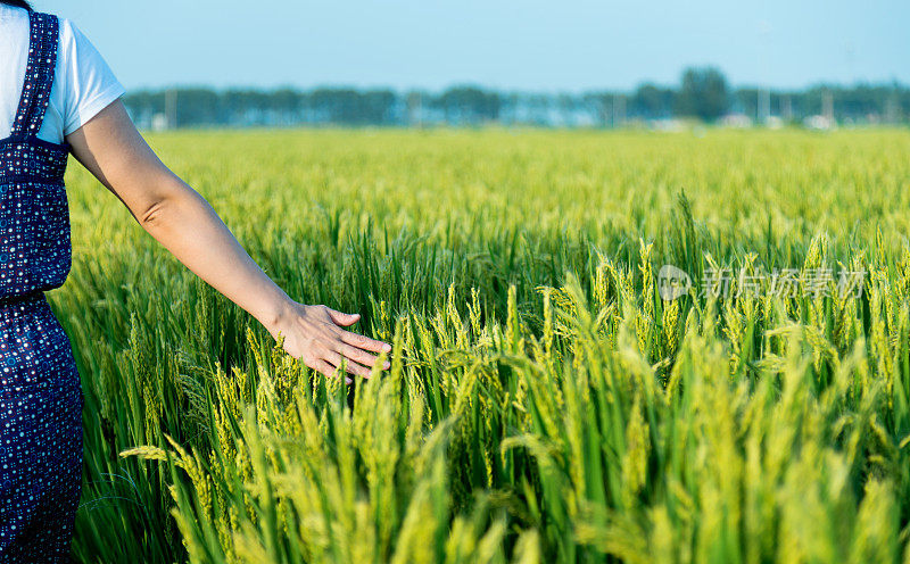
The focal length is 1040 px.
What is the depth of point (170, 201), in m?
1.850
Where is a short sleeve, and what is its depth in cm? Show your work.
Location: (84, 79)
Edges: (71, 22), (90, 118)
Span in pixels = sqrt((90 - 71)**2 + (118 - 22)**2) = 98 px
Physical span ~ 16.1 cm
Distance from the camera = focal length * physical span / span in pixels = 1040 * 16.1 / 98 = 170.9 cm
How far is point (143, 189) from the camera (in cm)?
182.2
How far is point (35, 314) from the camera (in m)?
1.710
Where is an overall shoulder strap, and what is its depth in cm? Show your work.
Location: (38, 75)
Edges: (26, 138), (48, 14)
Span in pixels = sqrt((48 - 26)**2 + (138 - 14)**2) = 126 px
Physical span ~ 19.9 cm
Distance from the camera = focal length * physical span / span in pixels = 1040 * 19.9 / 126 = 164.3 cm
